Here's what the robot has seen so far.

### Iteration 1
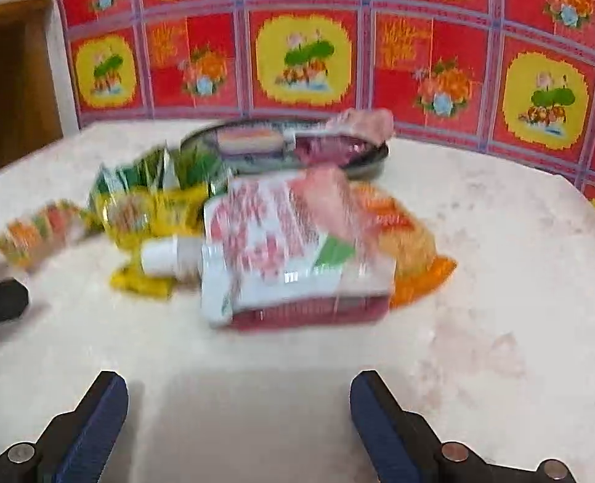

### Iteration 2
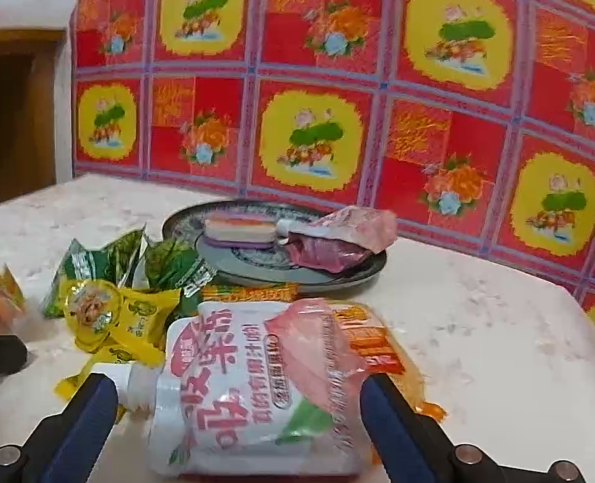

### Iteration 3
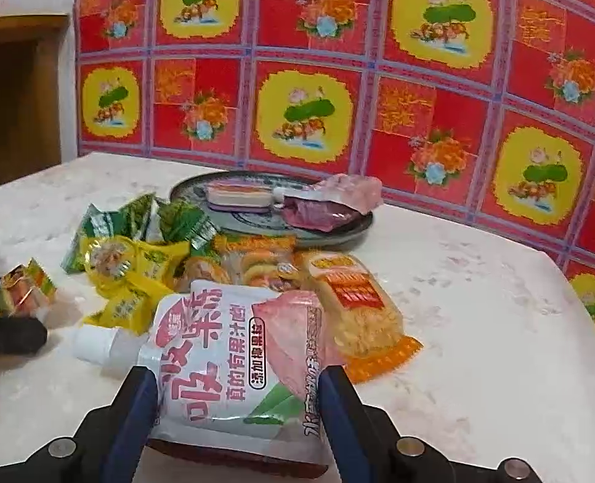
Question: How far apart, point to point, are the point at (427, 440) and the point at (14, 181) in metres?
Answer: 0.477

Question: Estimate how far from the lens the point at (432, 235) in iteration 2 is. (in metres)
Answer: 0.410

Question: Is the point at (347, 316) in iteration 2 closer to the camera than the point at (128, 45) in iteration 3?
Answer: yes

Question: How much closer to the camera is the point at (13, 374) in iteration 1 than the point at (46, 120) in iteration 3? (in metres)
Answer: 0.389

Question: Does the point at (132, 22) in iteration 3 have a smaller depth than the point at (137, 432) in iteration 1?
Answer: no

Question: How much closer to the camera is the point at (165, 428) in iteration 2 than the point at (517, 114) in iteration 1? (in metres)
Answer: 0.266

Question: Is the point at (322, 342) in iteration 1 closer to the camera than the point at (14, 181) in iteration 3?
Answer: yes

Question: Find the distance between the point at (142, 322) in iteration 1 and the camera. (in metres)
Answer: 0.152

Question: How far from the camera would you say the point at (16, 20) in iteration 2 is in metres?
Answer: 0.456

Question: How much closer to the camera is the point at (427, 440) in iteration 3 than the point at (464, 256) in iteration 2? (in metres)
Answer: 0.233

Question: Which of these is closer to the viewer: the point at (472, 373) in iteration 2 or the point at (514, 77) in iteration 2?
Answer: point at (472, 373) in iteration 2

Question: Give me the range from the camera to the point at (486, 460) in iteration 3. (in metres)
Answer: 0.127

